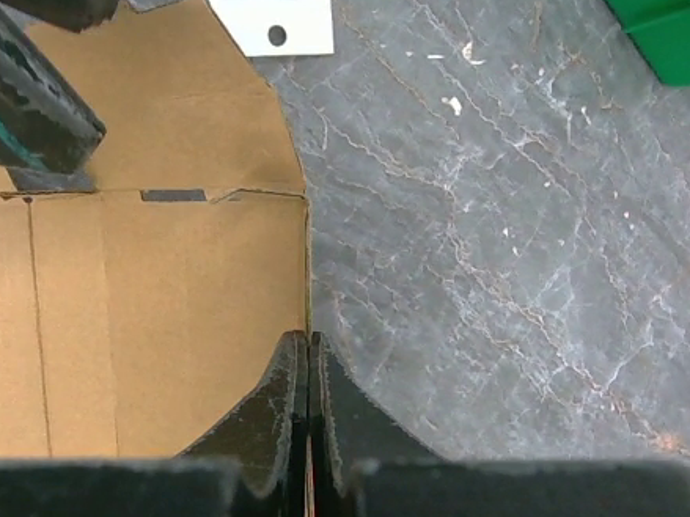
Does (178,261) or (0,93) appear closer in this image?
(0,93)

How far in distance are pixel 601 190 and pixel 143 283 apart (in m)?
0.231

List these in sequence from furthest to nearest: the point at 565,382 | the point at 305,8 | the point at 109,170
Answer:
1. the point at 565,382
2. the point at 305,8
3. the point at 109,170

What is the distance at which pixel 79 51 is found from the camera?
0.544 feet

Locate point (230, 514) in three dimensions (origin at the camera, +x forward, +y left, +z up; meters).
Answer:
(0.034, 0.007, -0.015)

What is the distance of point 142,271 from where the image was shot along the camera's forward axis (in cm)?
21.2

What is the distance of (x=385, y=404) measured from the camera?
0.907 ft

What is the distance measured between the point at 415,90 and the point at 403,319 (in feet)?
0.332

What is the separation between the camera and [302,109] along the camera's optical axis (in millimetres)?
251

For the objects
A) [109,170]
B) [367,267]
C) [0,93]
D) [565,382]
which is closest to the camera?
[0,93]

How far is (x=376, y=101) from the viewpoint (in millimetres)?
264

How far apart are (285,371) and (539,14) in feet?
0.816

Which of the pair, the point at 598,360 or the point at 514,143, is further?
the point at 598,360

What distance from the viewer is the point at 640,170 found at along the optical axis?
1.078 feet

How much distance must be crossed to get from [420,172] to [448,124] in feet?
0.084

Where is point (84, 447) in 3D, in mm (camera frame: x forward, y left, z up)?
(214, 94, -68)

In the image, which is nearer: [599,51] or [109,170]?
[109,170]

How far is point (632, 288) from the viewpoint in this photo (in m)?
0.333

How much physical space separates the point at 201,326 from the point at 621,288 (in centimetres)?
22.8

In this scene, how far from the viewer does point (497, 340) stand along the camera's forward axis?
299mm

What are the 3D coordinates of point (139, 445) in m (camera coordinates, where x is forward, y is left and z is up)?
(0.218, 0.075, -0.068)

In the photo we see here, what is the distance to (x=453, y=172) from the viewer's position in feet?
0.926

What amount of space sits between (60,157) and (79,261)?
128 mm
